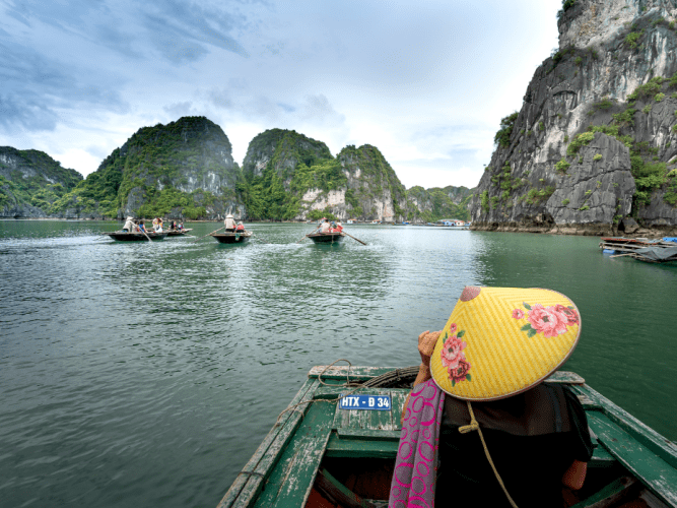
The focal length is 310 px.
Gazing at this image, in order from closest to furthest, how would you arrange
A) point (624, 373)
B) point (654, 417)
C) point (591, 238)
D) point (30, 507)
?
1. point (30, 507)
2. point (654, 417)
3. point (624, 373)
4. point (591, 238)

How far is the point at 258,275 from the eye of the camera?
14.3 metres

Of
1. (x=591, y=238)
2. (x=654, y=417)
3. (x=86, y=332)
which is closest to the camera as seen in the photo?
(x=654, y=417)

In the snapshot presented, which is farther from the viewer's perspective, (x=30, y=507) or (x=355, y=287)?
(x=355, y=287)

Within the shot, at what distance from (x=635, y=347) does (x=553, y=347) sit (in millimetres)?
7599

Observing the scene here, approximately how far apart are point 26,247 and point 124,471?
29366mm

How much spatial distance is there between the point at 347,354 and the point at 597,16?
252 feet

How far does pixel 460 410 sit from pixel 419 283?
11.6m

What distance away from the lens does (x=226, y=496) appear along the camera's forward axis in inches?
71.6

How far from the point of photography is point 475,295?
1554 mm

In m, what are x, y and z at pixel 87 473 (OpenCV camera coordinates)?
(-2.72, 2.39, 3.37)

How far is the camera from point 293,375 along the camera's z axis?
541cm

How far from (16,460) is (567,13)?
8229 cm

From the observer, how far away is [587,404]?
279 centimetres

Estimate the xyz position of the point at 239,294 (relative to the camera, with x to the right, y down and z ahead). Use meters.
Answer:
(-3.50, 1.42, 10.87)

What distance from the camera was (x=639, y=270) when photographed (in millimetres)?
15933

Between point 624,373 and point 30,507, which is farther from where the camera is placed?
point 624,373

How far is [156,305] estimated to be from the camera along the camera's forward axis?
367 inches

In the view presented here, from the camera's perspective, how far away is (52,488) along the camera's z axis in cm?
322

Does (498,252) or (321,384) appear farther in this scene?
(498,252)

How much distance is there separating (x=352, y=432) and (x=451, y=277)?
12.5m

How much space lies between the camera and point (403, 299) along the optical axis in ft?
34.0

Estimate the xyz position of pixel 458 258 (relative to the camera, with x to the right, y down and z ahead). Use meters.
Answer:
(8.30, 0.33, 21.04)
